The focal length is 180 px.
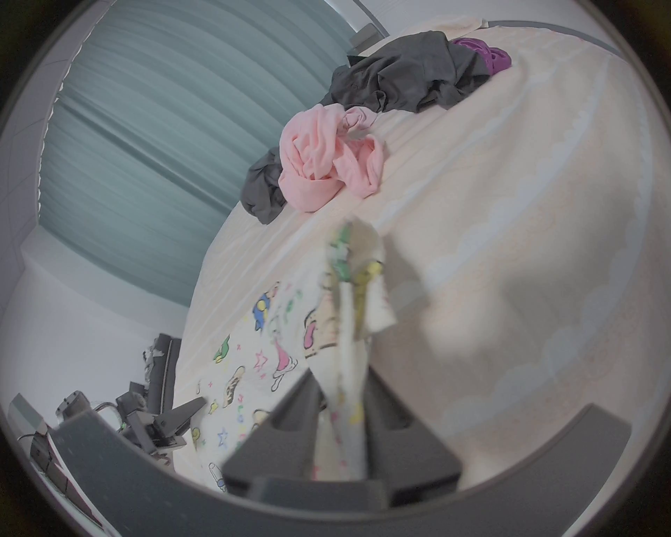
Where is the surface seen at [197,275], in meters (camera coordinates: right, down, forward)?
(-1.592, 0.072, 1.786)

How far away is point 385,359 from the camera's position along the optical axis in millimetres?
104

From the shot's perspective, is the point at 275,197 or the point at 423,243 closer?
the point at 423,243

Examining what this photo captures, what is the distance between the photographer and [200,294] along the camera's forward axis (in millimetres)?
702

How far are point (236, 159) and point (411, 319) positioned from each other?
159.9 cm

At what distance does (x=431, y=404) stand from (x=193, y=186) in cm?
181.4

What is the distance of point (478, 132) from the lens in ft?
0.38

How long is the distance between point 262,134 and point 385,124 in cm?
131.2

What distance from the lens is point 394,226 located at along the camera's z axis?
14.4cm

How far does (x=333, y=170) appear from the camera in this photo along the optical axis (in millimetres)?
195

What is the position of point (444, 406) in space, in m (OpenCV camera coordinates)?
(0.056, 0.070, 0.070)

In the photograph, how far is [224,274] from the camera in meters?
0.48

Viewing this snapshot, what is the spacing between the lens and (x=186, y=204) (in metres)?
1.26

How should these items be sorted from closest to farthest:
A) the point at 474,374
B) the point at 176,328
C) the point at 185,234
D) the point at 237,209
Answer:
the point at 474,374, the point at 237,209, the point at 185,234, the point at 176,328

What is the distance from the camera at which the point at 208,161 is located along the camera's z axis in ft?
3.60

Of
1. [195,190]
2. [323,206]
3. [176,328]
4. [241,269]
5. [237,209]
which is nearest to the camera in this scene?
[323,206]

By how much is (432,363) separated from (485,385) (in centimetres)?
3.0

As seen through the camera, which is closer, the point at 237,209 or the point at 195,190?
the point at 237,209

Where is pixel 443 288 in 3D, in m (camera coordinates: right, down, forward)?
(0.065, 0.012, 0.098)

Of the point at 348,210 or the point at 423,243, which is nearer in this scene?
the point at 423,243

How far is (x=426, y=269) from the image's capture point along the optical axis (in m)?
0.11

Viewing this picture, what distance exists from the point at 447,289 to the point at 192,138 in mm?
1704

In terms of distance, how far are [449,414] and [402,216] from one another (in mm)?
140
